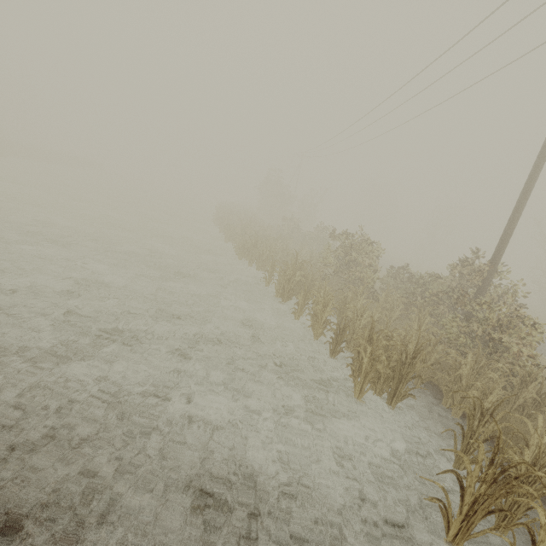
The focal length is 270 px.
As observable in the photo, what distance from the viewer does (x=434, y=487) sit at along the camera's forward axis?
15.3 feet

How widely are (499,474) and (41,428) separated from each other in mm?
6077

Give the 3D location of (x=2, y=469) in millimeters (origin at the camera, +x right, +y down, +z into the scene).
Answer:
(-3199, 2323, 3225)

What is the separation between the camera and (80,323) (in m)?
6.29

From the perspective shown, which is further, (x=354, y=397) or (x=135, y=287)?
(x=135, y=287)

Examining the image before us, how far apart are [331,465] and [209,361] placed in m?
3.22

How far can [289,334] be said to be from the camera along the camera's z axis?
879cm

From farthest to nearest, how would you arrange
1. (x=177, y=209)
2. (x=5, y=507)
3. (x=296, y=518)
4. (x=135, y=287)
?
(x=177, y=209) > (x=135, y=287) > (x=296, y=518) > (x=5, y=507)

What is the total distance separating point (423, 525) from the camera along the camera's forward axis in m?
4.02

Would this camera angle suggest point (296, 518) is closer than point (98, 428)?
Yes

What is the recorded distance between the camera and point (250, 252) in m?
14.9

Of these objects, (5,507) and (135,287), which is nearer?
(5,507)

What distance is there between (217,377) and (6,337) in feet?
13.5

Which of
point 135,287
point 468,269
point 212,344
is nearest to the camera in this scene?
point 212,344

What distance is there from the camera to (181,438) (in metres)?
4.25

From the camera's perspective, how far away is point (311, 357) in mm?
7820

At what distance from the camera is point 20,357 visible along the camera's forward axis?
4.88 meters

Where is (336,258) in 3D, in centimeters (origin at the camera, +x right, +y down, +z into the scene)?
(308, -68, 1322)

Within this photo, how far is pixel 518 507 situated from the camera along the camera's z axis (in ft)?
13.0

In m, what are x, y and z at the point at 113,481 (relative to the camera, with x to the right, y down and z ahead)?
(-2.00, 2.62, 3.44)

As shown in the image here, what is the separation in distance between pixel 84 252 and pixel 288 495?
10853 millimetres
